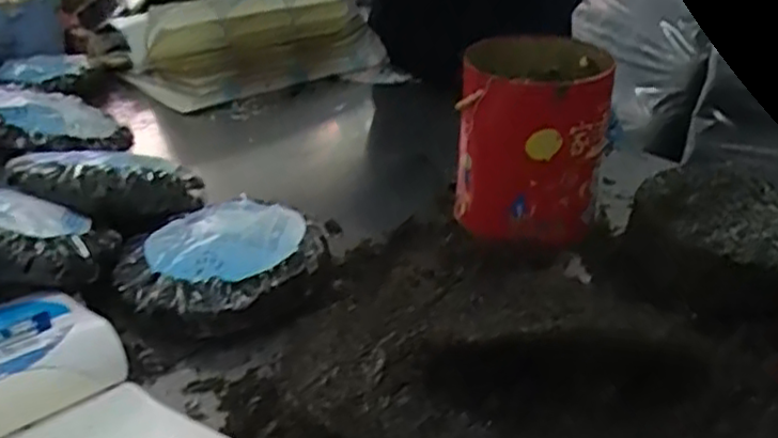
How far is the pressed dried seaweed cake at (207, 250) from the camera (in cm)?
72.1
